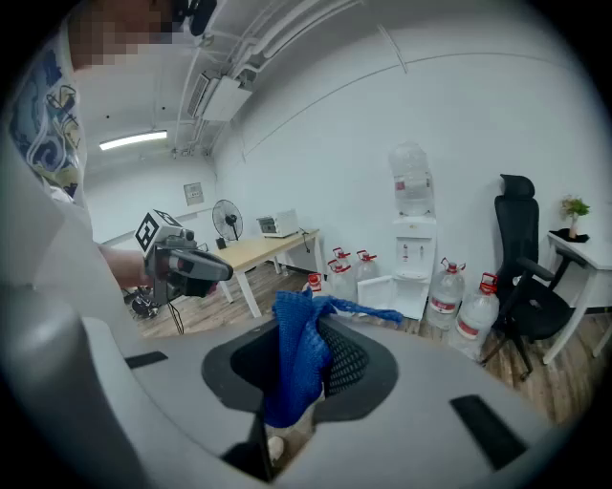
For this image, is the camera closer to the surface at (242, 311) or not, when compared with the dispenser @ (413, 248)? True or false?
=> false
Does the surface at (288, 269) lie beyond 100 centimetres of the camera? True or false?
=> true
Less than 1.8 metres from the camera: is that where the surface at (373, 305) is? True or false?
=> true
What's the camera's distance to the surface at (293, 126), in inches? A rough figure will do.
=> roughly 61 inches
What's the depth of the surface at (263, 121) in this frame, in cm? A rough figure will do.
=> roughly 182 centimetres
